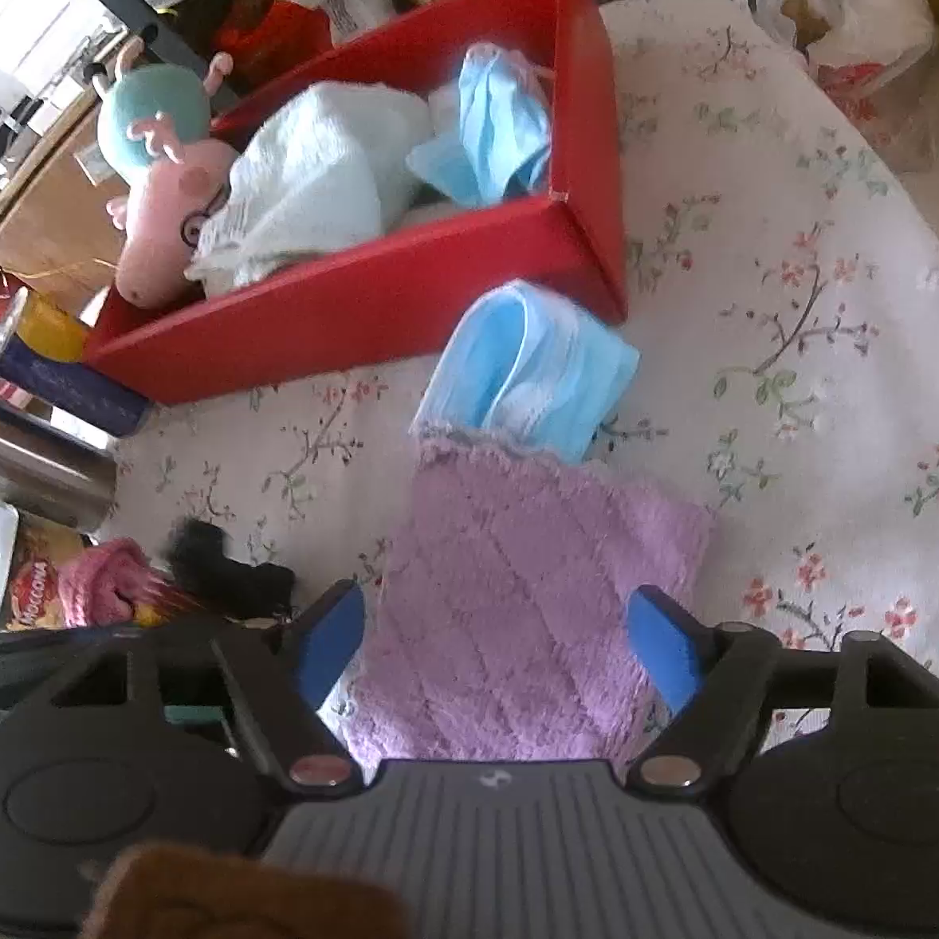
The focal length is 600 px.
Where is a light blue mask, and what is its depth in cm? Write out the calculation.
Position in the image: (532, 368)
Endpoints: (447, 345), (600, 421)
Span in pixels = sqrt((600 - 447)^2 + (421 - 345)^2) = 171 px
Actual span: about 5.3 cm
Distance = focal length * actual span / span in pixels = 600 * 5.3 / 171 = 18.6 cm
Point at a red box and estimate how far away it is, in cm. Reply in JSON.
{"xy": [381, 300], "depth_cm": 20.1}
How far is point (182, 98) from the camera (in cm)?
25.8
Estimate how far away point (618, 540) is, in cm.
16.7
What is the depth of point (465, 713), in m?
0.166
